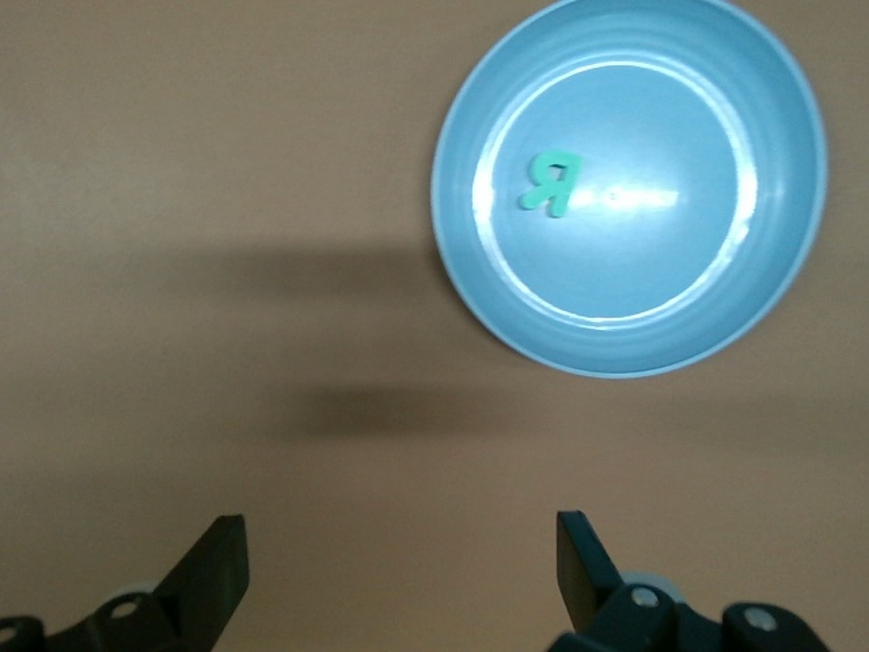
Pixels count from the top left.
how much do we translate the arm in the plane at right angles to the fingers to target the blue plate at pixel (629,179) right by 117 millimetres, up by 125 millimetres
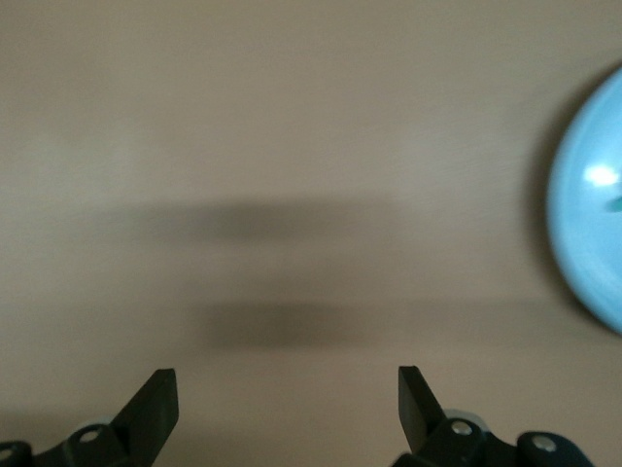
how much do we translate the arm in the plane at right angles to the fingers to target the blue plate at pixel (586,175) right by 187 millimetres, up by 88 millimetres
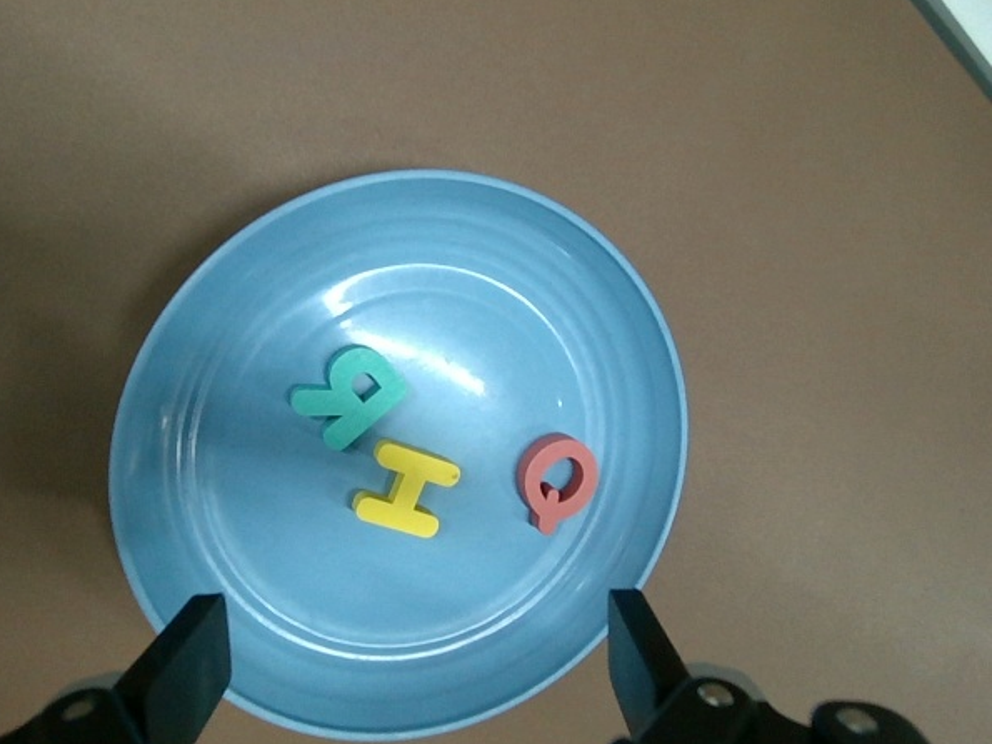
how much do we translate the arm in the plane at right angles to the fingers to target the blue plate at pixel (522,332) right by 34 millimetres, up by 62 millimetres
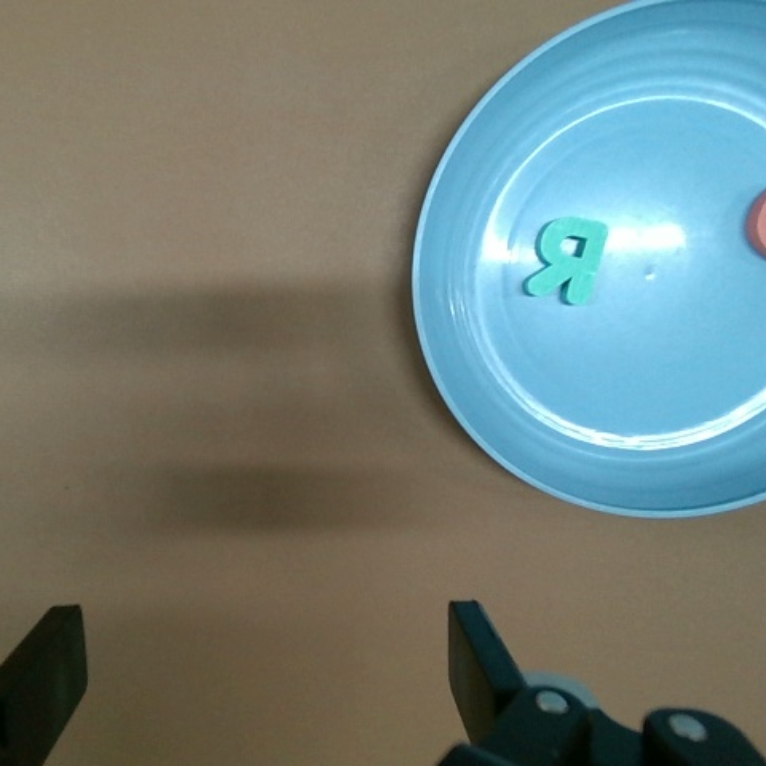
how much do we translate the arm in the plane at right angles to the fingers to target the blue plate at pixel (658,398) right by 160 millimetres, up by 43 millimetres
